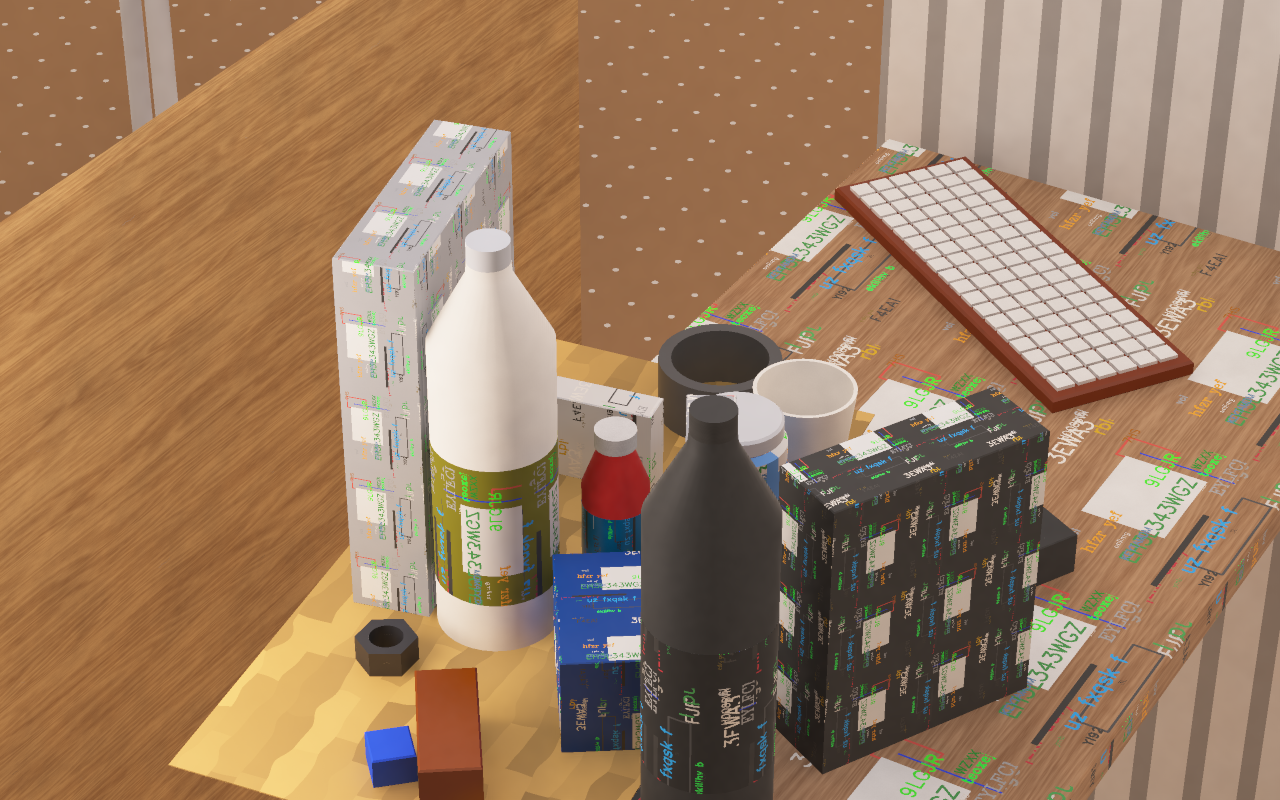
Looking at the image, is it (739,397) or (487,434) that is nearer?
(487,434)

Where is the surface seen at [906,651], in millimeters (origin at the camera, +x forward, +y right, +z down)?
(2093, 177, 167)

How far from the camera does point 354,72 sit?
104.18 inches

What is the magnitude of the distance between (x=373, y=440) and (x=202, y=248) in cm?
41.9

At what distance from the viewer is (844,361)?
8.265 feet

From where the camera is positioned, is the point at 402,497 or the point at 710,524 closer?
the point at 710,524

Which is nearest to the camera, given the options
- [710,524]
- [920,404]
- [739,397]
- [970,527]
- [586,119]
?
[710,524]

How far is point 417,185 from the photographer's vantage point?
217.4cm

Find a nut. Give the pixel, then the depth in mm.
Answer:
(386,647), 2186 mm

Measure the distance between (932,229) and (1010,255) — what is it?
2.91 inches

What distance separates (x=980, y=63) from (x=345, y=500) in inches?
27.05

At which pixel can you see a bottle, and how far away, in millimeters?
[493,454], 2119 millimeters

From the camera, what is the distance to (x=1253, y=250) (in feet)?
8.72

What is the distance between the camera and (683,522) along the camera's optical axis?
1927 millimetres

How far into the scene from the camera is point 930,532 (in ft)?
6.71

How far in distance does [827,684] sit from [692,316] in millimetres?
1807

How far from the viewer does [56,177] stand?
4.12 meters

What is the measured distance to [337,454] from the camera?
2809 millimetres

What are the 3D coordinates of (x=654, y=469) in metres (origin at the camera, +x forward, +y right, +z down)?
(2.365, 0.011, 0.052)
